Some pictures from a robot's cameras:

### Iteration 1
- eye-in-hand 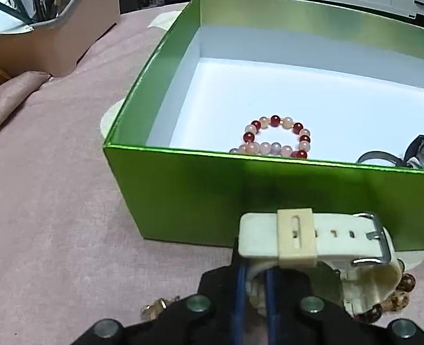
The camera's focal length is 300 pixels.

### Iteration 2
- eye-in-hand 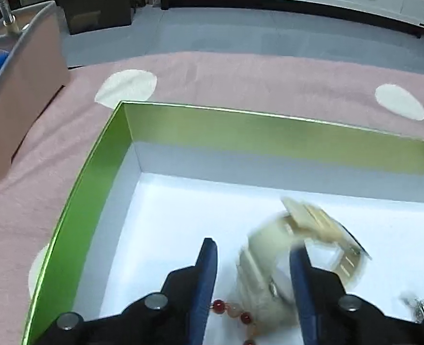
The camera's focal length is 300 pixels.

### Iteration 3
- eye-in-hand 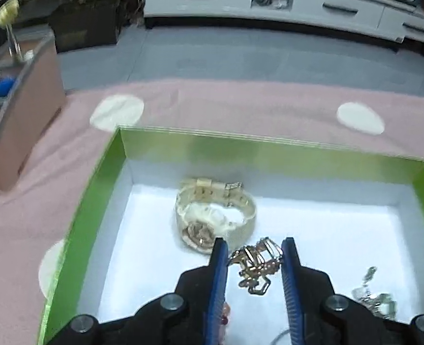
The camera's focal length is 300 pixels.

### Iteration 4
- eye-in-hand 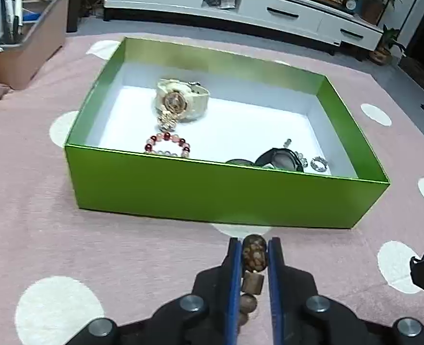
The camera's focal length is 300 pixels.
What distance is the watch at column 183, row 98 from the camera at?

Depth: 13.0 in.

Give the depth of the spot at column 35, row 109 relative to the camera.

Approximately 12.5 in.

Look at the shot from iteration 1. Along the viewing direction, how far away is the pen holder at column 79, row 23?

11.2 in, roughly.

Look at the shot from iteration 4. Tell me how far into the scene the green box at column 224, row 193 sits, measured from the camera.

9.2 in, roughly.

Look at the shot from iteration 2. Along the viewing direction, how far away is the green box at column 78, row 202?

Roughly 5.6 in from the viewpoint.

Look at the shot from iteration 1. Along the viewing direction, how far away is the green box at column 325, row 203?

It's roughly 4.6 in from the lens.

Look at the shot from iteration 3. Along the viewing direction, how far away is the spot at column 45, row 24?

About 69.8 in from the camera.

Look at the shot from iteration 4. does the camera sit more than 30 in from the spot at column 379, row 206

No.

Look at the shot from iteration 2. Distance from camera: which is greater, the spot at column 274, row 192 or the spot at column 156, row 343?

The spot at column 274, row 192 is farther.

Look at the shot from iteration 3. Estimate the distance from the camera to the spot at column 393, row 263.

Approximately 8.9 in.

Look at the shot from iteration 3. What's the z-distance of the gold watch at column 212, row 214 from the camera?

8.5 in or so.

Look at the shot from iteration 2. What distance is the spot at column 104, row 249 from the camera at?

Looks like 6.9 in.

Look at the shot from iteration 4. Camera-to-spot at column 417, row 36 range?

Roughly 85.8 in.

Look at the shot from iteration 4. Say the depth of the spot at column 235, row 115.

Roughly 15.1 in from the viewpoint.

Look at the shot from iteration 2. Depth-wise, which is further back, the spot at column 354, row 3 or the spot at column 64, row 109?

The farther one is the spot at column 354, row 3.

